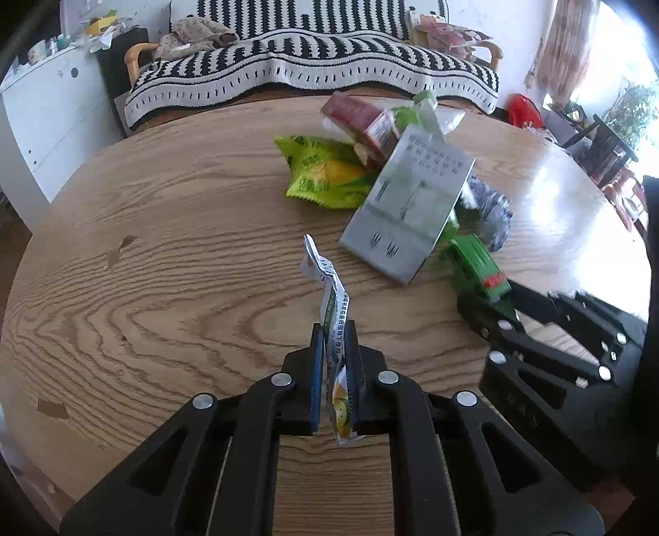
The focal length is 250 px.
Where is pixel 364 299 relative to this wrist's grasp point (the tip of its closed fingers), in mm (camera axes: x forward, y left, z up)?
(31, -22, 15)

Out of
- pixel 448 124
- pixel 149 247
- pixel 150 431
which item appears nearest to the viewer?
pixel 150 431

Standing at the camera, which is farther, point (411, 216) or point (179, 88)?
point (179, 88)

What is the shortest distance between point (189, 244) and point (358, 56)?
0.930 m

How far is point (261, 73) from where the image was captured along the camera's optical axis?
0.675 meters

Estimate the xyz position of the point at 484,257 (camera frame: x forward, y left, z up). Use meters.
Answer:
(0.145, -0.101, 0.007)

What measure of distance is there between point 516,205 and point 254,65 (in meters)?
0.904

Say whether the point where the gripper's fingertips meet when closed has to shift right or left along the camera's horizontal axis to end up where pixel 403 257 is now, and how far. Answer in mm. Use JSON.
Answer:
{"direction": "right", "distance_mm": 48}

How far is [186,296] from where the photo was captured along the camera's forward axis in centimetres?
15.6

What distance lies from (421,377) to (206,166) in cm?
27.8

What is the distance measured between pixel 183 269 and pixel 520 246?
11.68 inches

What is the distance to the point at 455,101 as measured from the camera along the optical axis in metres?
0.850

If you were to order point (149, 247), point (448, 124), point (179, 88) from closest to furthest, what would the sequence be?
point (149, 247) < point (448, 124) < point (179, 88)

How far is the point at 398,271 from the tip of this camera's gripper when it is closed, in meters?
0.064

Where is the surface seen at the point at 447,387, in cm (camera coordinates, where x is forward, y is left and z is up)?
(13.0, -7.2, -7.3)

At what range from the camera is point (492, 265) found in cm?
14.2

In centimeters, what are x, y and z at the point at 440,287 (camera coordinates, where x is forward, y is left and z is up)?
(16.8, -7.8, -1.4)

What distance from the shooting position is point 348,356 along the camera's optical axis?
0.295 ft

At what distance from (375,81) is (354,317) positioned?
3.212ft

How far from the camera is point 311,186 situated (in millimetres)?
174

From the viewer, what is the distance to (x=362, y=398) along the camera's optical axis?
7.0cm

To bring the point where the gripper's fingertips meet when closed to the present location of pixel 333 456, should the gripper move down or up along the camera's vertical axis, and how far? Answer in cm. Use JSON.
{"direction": "down", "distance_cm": 6.6}

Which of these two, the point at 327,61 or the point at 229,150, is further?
the point at 327,61

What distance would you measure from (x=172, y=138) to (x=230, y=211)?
0.218 m

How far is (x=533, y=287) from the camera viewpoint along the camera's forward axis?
0.562 feet

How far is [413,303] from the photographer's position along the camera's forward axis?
0.528ft
